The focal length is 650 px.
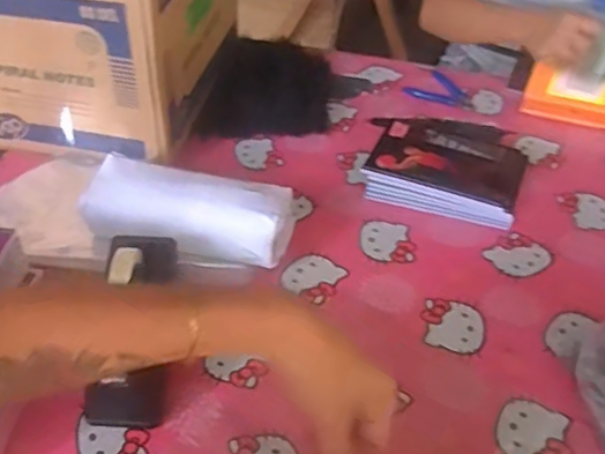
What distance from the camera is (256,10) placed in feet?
8.401

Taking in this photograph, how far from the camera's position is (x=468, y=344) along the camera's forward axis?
2.553 feet

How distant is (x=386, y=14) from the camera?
2344mm

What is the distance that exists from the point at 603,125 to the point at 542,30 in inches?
9.31

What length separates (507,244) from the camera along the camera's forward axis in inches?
35.94

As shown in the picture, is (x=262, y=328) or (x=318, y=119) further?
(x=318, y=119)

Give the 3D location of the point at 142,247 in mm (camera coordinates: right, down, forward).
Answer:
(-185, 24, 726)

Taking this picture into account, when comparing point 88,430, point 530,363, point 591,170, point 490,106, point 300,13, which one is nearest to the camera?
point 88,430

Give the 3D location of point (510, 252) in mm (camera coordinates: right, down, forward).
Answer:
(272, 36, 898)

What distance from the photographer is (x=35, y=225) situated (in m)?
0.866

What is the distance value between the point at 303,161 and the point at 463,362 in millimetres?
414

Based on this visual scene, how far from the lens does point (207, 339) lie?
1.236 ft

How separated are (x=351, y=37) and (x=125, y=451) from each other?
226.1cm

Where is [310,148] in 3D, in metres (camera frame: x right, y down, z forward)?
(0.008, -0.124, 1.050)

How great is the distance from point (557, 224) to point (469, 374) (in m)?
0.312

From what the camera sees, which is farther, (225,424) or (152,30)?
(152,30)

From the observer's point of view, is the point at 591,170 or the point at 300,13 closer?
the point at 591,170

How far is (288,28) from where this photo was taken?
2460 mm

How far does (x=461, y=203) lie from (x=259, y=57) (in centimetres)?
42.7

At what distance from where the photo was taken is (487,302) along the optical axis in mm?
829

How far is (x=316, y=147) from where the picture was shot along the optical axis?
1052mm

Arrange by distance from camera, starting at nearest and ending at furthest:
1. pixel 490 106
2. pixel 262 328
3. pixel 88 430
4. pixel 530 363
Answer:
pixel 262 328 → pixel 88 430 → pixel 530 363 → pixel 490 106

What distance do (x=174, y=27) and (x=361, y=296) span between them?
449 millimetres
